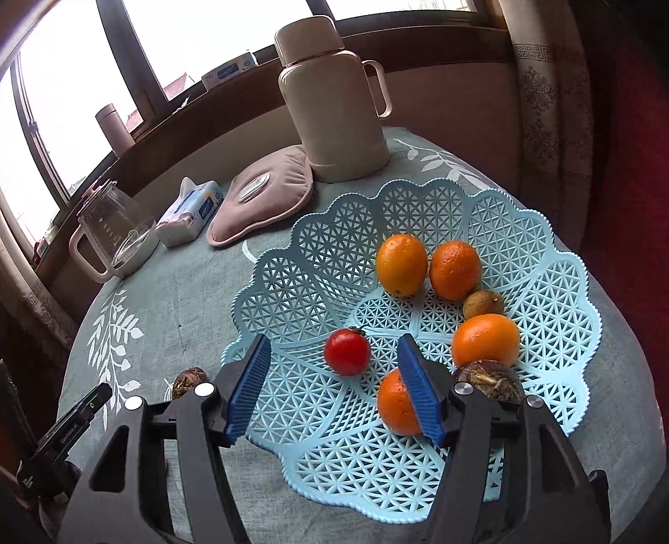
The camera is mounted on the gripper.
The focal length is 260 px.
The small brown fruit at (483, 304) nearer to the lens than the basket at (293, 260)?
yes

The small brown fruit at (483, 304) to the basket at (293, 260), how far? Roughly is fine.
5 inches

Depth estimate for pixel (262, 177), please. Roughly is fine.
13 inches

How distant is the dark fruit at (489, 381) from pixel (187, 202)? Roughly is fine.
19 inches

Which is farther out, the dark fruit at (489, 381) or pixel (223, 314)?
pixel (223, 314)

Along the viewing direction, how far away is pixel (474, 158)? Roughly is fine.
25 inches

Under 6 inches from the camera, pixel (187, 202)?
no

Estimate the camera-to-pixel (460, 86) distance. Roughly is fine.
19 inches

